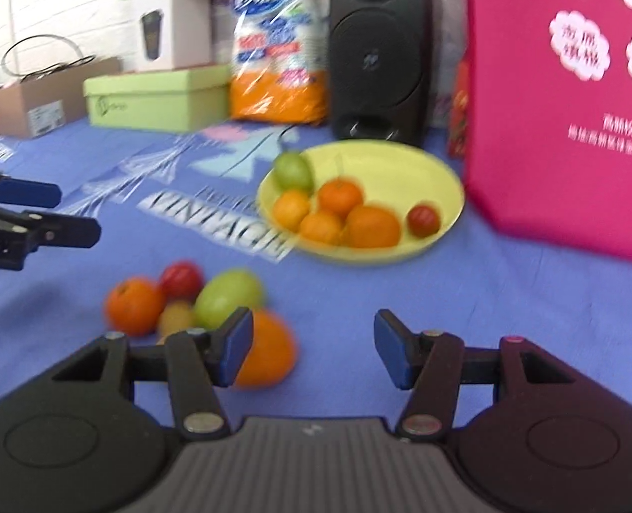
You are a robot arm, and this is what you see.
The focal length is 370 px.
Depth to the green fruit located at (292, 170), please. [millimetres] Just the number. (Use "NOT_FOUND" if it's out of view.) 331
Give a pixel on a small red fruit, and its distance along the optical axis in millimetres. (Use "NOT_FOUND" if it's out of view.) (424, 219), 277 mm
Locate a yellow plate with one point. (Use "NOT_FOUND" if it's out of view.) (443, 189)
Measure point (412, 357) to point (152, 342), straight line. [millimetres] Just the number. 177
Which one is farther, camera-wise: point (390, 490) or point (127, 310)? point (127, 310)
